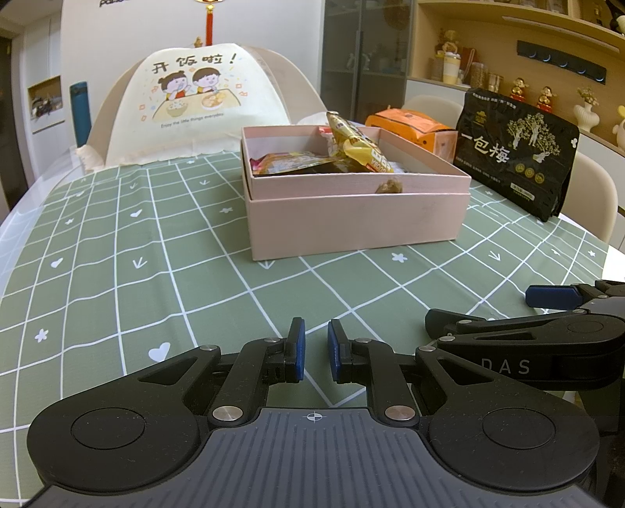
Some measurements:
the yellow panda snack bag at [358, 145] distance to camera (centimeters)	26.5
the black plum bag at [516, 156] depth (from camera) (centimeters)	36.6
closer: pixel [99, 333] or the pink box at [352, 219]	pixel [99, 333]
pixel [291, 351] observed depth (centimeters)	10.1
